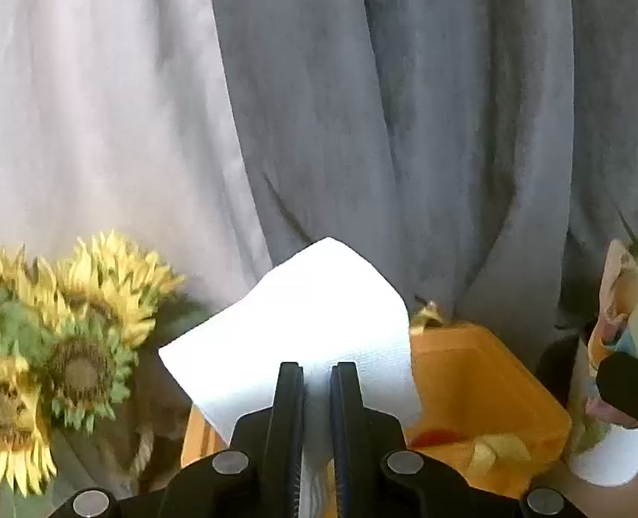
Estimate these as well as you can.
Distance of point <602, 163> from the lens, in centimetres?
42.9
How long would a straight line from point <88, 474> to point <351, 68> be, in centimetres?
40.5
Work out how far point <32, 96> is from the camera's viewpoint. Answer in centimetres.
35.1
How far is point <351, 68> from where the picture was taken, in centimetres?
36.0
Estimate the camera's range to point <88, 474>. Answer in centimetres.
30.5
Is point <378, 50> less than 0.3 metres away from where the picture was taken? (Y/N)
N
